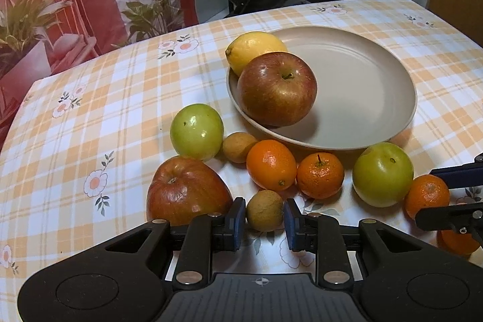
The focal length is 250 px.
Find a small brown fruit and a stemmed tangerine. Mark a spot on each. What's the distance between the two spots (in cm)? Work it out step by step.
Small brown fruit: at (265, 210), depth ≈ 15.5 cm
Stemmed tangerine: at (320, 175), depth ≈ 17.2 cm
Gap in the image plane ≈ 4.4 cm
Depth gap = 17.2 - 15.5 = 1.7 cm
Total distance = sqrt(gap in the image plane^2 + depth gap^2) = sqrt(4.4^2 + 1.7^2) = 4.7 cm
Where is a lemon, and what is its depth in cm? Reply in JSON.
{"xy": [254, 49], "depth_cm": 21.9}
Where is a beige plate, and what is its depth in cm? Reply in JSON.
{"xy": [375, 92], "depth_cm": 24.9}
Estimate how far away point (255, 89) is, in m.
0.182
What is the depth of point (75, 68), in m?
0.349
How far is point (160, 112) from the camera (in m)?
0.253
